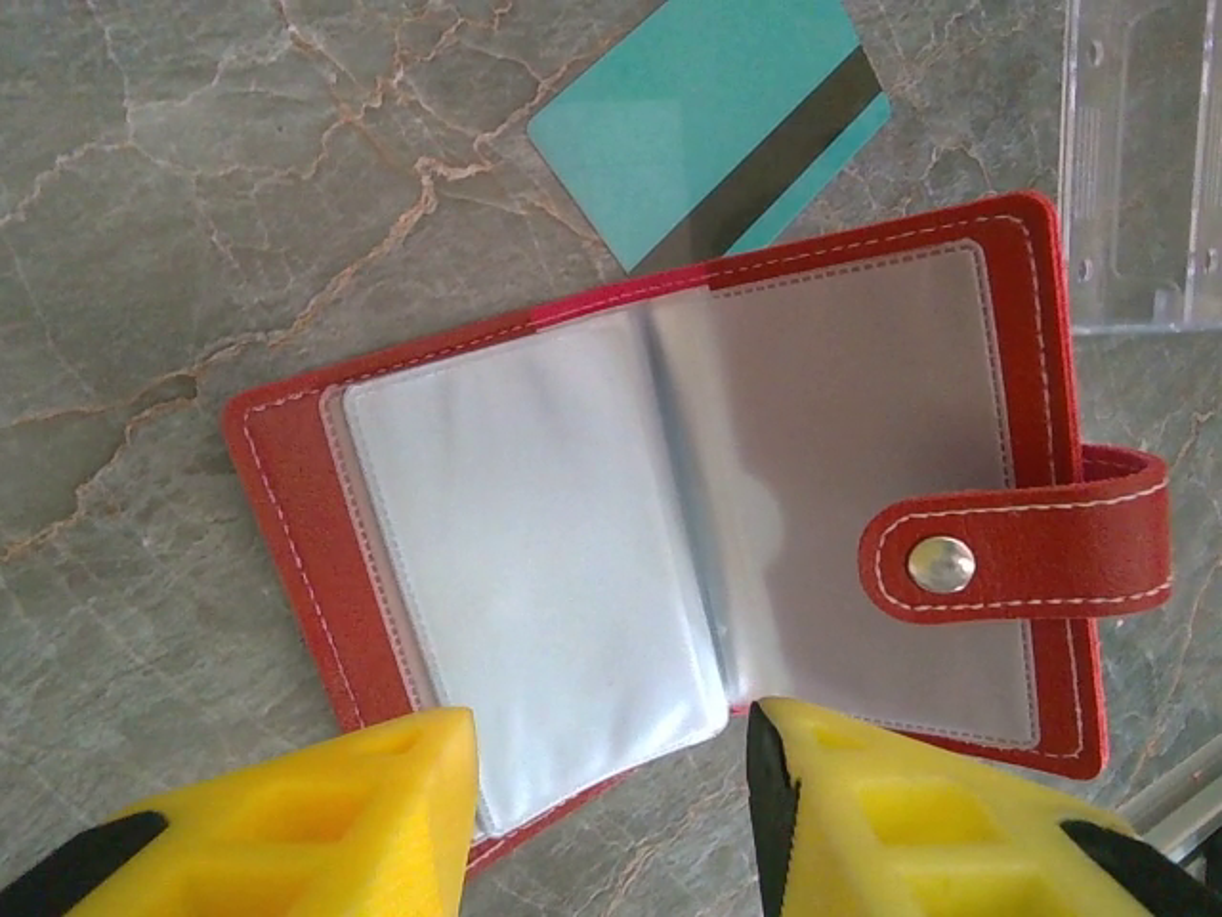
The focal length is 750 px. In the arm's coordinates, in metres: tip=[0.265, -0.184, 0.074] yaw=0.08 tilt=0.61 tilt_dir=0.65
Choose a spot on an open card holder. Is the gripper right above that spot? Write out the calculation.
Open card holder: pixel (287, 459)
Spot straight below the gripper: (466, 615)
Offset right in the picture ~ -0.029 m
Offset up in the picture ~ 0.031 m
Picture right, in the arm's axes = (cos(yaw), sin(yaw)) = (cos(0.08), sin(0.08)) = (0.997, 0.080)
Picture up, in the arm's axes = (-sin(yaw), cos(yaw)) = (-0.080, 0.997)
Move = offset right * picture right + offset up * picture up = -0.029 * (0.997, 0.080) + 0.031 * (-0.080, 0.997) = (-0.031, 0.029) m
New position = tip + move = (0.265, -0.184) + (-0.031, 0.029) = (0.234, -0.155) m
Length of the move = sqrt((-0.031)**2 + 0.029**2) = 0.042 m
Lined up (within 0.02 m)? 0.042 >= 0.02, so no
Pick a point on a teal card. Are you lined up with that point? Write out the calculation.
Teal card: pixel (716, 125)
Spot straight below the gripper: (466, 615)
Offset right in the picture ~ 0.064 m
Offset up in the picture ~ 0.096 m
Picture right, in the arm's axes = (cos(yaw), sin(yaw)) = (cos(0.08), sin(0.08)) = (0.997, 0.080)
Picture up, in the arm's axes = (-sin(yaw), cos(yaw)) = (-0.080, 0.997)
Move = offset right * picture right + offset up * picture up = 0.064 * (0.997, 0.080) + 0.096 * (-0.080, 0.997) = (0.056, 0.101) m
New position = tip + move = (0.265, -0.184) + (0.056, 0.101) = (0.321, -0.083) m
Length of the move = sqrt(0.056**2 + 0.101**2) = 0.115 m
Lined up (within 0.02 m)? 0.115 >= 0.02, so no
